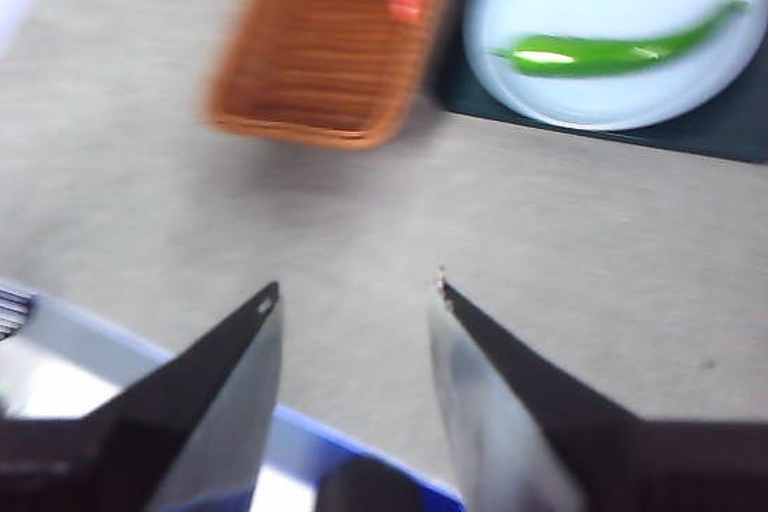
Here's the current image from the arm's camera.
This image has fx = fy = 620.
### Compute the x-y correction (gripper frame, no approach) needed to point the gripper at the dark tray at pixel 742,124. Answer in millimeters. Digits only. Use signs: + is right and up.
256, -46

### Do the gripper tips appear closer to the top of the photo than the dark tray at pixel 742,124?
no

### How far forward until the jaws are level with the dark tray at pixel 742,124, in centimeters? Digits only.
28.5

